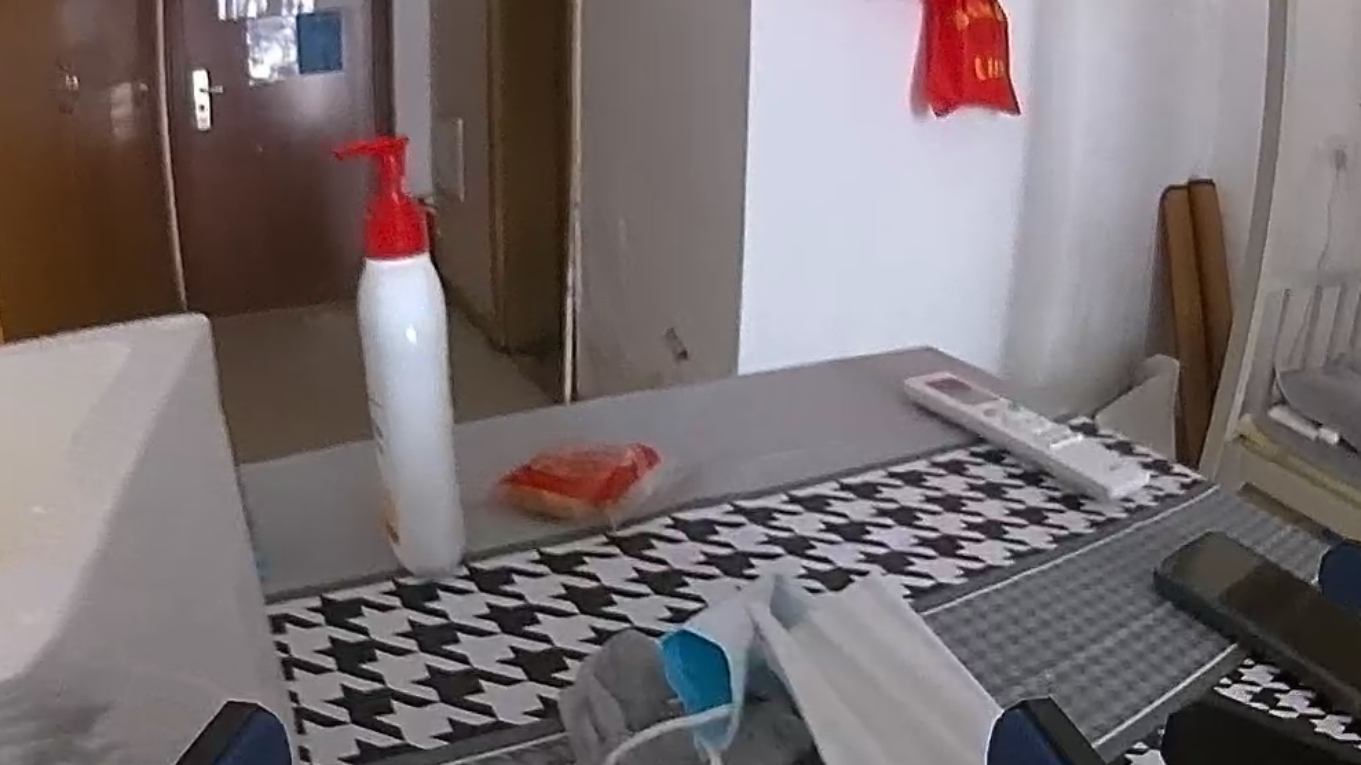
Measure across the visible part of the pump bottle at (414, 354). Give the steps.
True size ≈ 3.8 cm
Edges: (362, 361), (450, 350)
Size in pixels = √((450 - 362)² + (361 - 350)²) = 89 px
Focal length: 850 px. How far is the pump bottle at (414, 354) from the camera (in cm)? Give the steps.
Depth = focal length × true size / size in pixels = 850 × 3.8 / 89 = 36.3 cm
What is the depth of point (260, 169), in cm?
331.2
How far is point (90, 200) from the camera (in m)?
1.732
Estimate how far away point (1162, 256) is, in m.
1.989
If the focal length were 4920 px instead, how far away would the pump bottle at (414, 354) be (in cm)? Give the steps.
Depth = focal length × true size / size in pixels = 4920 × 3.8 / 89 = 210.1 cm
